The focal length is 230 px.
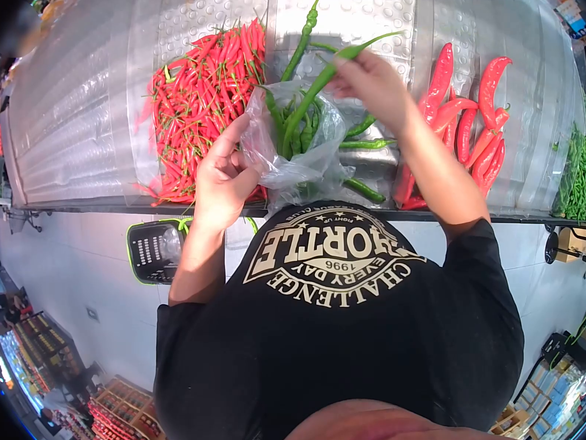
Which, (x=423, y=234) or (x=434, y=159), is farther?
(x=423, y=234)

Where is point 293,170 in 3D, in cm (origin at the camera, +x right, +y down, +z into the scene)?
(0.1, -7.2, 32.5)

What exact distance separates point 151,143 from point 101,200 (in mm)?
404

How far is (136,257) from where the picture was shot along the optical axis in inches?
46.58

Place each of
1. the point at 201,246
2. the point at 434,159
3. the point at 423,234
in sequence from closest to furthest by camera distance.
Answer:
the point at 434,159
the point at 201,246
the point at 423,234

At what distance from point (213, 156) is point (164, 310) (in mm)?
274

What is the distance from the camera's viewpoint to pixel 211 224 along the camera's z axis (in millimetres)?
284

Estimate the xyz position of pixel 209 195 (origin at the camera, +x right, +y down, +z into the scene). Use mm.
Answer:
(-103, -30, 268)

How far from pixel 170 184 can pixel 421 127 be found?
565mm

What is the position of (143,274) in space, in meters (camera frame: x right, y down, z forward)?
(-0.921, 0.332, 1.146)

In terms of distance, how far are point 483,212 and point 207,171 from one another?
40.1 cm

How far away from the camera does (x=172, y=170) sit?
51.1 centimetres

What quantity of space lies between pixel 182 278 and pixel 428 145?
0.407m

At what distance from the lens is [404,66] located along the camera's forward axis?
36.4 centimetres

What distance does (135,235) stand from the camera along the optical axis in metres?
1.184

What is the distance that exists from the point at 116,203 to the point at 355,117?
31.17 inches

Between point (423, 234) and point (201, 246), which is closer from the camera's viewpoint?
point (201, 246)

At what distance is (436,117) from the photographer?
14.56 inches

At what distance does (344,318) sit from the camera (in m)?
0.192

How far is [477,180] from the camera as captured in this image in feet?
1.398

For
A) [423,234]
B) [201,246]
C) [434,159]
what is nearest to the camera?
[434,159]

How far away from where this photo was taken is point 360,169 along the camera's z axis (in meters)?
0.517
